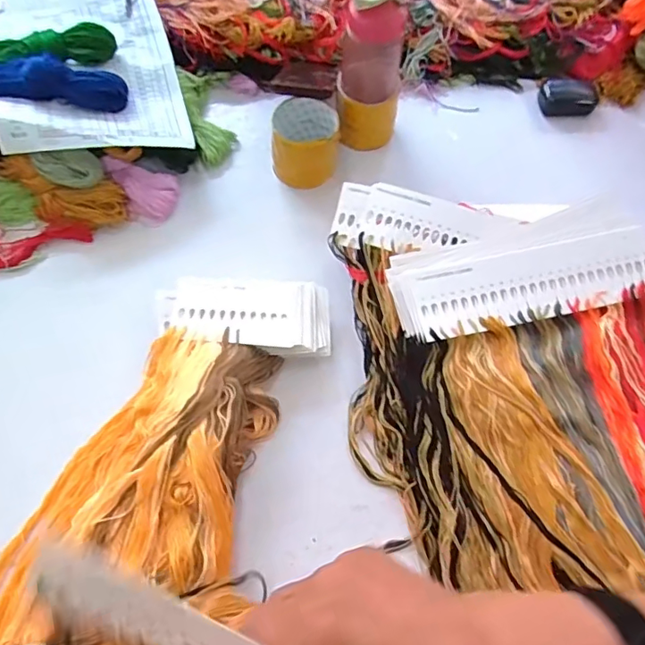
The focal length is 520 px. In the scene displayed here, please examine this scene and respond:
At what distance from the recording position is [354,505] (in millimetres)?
520

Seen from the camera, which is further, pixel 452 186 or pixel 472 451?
pixel 452 186

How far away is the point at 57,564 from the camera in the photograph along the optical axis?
0.469 m

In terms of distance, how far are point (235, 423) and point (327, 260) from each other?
24.6 centimetres

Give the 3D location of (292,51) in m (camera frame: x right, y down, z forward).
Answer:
(-0.044, -0.398, 0.764)

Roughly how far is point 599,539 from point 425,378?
0.667 feet

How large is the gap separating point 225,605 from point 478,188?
2.076 ft

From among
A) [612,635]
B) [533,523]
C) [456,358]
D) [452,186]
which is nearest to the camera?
[612,635]

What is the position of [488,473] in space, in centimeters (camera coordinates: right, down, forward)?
(15.6, 14.1, 48.9)

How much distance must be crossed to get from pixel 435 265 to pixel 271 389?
0.223 m

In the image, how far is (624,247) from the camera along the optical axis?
1.855 ft

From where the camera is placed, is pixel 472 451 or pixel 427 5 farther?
pixel 427 5

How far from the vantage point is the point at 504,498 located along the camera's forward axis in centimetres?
47.9

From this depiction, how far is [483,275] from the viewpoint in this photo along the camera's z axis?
0.557 metres

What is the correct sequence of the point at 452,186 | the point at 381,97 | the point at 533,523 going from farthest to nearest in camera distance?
the point at 452,186, the point at 381,97, the point at 533,523

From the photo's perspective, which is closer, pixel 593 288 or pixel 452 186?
pixel 593 288

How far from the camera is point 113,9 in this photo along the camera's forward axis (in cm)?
68.8

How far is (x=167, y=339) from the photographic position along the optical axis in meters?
0.540

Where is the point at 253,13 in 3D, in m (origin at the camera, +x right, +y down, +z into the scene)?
(-0.099, -0.444, 0.748)

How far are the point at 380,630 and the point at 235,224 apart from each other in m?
0.541

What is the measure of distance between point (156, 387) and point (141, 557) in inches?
6.09

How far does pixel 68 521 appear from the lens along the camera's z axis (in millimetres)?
494

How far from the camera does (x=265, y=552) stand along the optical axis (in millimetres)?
495
